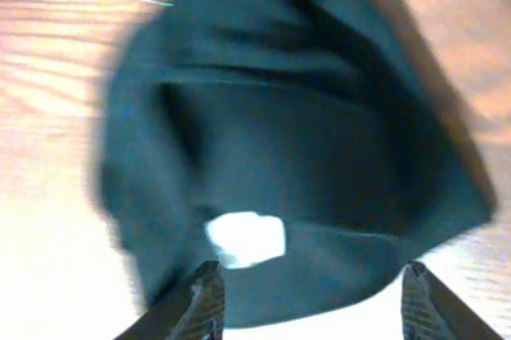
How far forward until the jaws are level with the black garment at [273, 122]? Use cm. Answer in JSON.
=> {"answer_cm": 11.1}
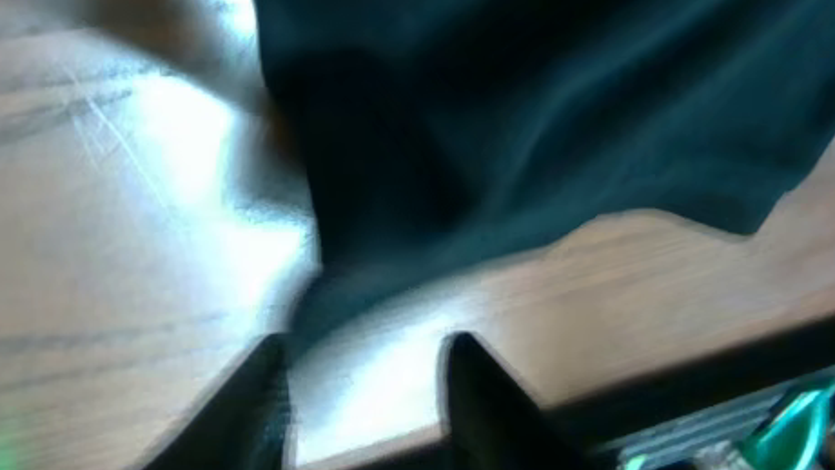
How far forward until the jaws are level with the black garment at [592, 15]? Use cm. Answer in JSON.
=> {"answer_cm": 4.9}
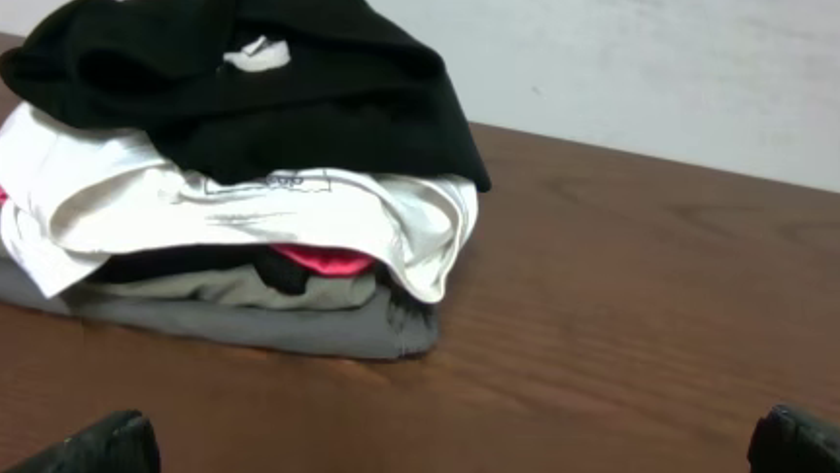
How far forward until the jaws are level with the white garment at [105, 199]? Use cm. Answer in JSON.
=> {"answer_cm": 17.8}
